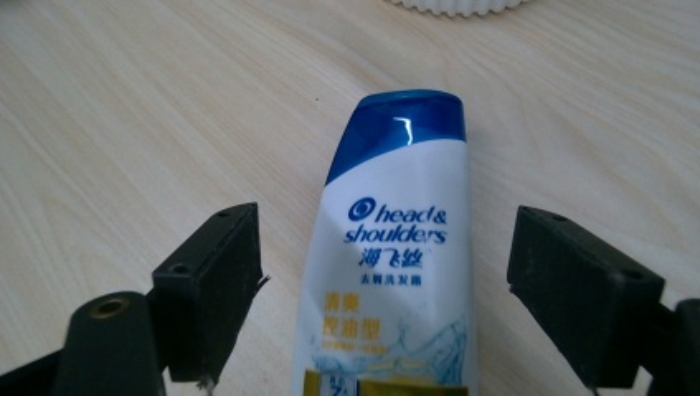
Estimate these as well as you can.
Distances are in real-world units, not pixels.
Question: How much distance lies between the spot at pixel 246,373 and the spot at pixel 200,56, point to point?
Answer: 6.3 inches

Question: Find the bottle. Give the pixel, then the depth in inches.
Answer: 397,264, 4.4 inches

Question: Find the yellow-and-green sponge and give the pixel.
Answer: The camera can't see the yellow-and-green sponge from here.

